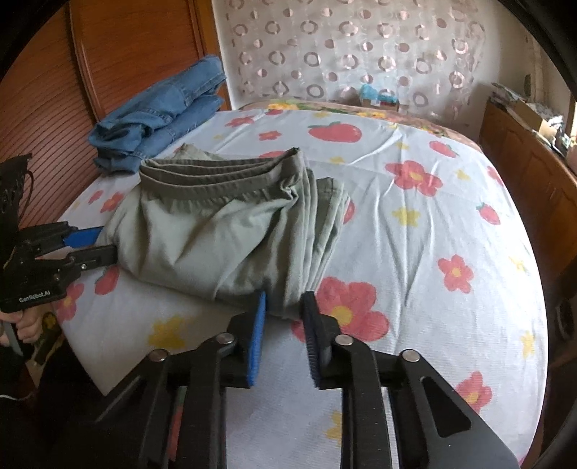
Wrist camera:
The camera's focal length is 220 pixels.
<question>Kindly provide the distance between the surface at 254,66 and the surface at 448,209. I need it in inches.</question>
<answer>86 inches</answer>
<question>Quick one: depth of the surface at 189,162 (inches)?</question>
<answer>7 inches</answer>
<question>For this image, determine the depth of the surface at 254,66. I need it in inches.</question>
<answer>63 inches</answer>
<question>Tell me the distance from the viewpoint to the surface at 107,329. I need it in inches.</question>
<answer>5 inches</answer>
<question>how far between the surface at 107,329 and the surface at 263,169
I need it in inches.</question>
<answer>7 inches</answer>
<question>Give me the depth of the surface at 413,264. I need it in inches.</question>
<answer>5 inches</answer>
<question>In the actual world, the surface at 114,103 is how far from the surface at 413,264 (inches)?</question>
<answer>41 inches</answer>
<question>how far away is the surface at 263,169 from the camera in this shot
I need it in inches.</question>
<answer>6 inches</answer>
